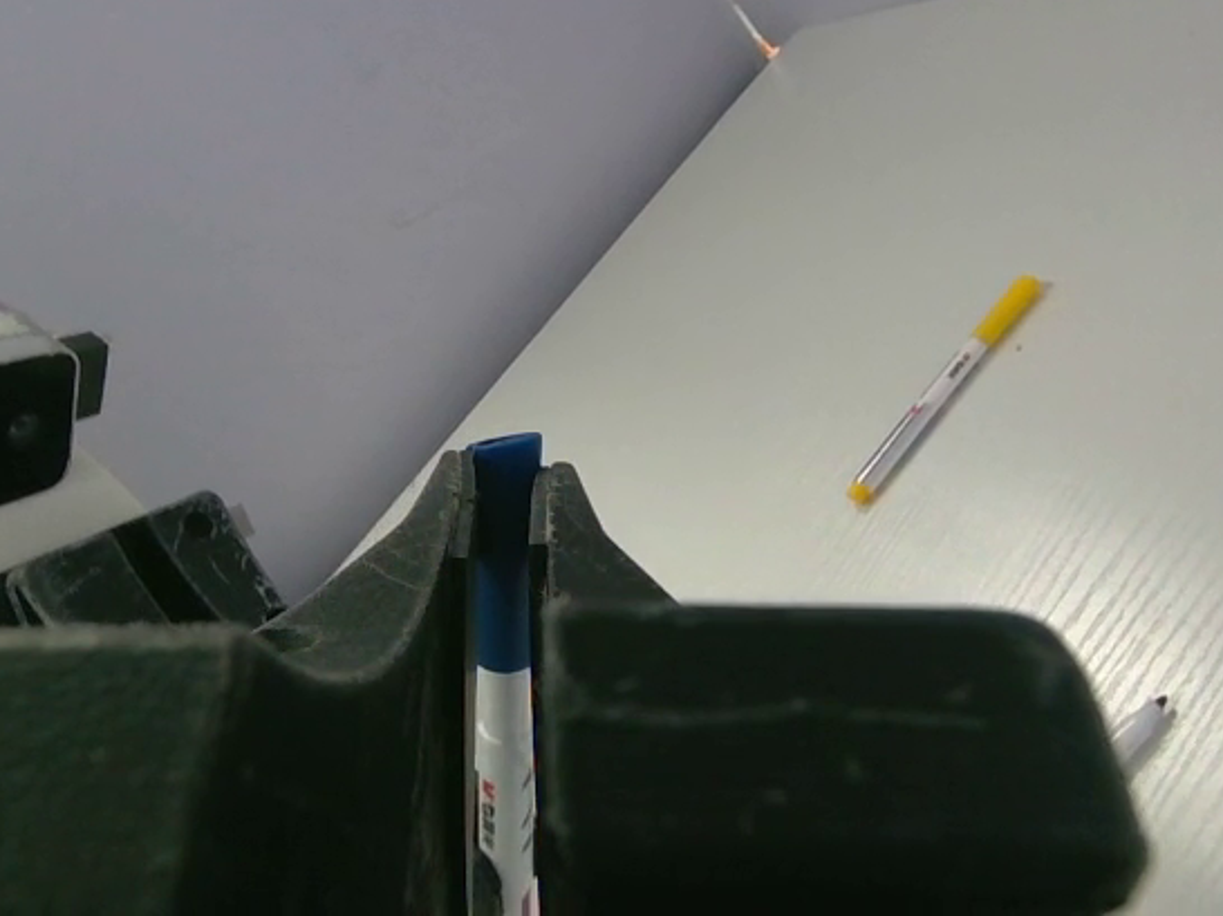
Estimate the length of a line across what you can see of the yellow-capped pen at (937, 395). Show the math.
Actual size ≈ 14.2 cm
Edges: (852, 499), (1035, 278)
Size in the image = sqrt((1035 - 852)^2 + (499 - 278)^2) = 287 px
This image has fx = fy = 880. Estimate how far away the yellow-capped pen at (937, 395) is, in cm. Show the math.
Distance from the camera = focal length * actual size / size in the image = 880 * 14.2 / 287 = 43.5 cm
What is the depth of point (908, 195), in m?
0.554
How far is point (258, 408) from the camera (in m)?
0.745
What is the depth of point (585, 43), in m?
0.816
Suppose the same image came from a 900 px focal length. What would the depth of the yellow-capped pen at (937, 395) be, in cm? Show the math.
Distance from the camera = focal length * actual size / size in the image = 900 * 14.2 / 287 = 44.5 cm
